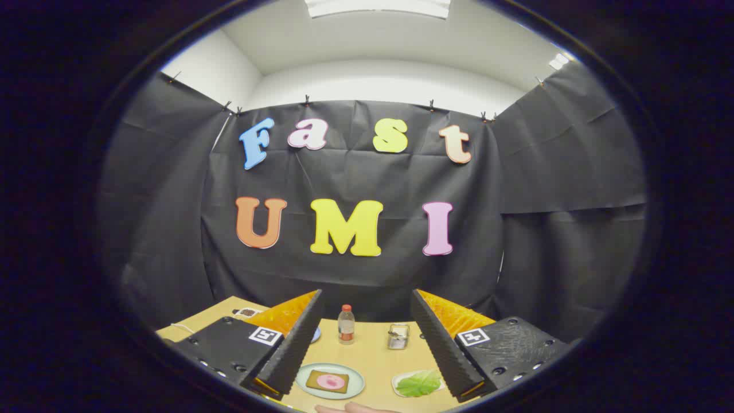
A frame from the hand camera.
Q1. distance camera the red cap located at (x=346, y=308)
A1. about 53.2 centimetres

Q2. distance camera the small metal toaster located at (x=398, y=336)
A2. about 53.0 centimetres

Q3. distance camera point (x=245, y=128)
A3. about 90.1 centimetres

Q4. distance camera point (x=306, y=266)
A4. about 86.6 centimetres

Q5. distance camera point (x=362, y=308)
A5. about 82.9 centimetres

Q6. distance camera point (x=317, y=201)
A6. about 89.8 centimetres

